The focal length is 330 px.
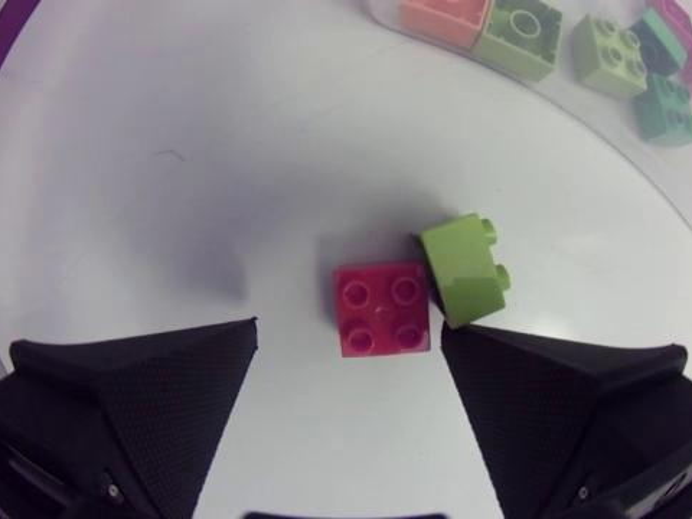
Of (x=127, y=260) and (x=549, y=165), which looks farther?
(x=127, y=260)

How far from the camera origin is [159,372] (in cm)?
5.5

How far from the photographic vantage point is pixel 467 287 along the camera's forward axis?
0.307 ft

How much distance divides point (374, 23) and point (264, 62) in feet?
0.171

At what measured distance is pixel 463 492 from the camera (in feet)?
0.438

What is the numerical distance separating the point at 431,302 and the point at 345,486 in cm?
10.7

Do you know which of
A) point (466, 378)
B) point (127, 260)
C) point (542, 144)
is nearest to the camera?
point (466, 378)

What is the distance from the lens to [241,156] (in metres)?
0.129

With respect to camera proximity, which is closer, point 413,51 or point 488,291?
point 488,291

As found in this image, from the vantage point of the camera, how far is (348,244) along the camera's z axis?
5.02 inches

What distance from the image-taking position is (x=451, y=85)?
0.382 ft

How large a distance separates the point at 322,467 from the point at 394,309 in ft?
0.319

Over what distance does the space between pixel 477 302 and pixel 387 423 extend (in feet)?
0.247

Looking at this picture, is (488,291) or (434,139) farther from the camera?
(434,139)

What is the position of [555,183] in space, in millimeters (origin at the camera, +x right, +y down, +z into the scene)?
(88, -31, 115)

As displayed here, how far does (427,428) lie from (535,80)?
0.159 metres

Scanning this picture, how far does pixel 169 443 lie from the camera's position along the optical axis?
56mm

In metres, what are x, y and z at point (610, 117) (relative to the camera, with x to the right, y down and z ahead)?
(0.125, -0.066, 0.106)

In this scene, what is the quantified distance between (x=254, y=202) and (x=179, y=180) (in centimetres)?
4.1

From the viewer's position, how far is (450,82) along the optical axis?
0.116 meters

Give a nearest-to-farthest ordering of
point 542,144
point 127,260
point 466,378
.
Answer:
point 466,378 < point 542,144 < point 127,260

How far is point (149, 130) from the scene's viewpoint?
0.438 feet

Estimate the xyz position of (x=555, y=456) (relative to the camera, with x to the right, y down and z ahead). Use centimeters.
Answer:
(4.1, 4.0, 4.6)
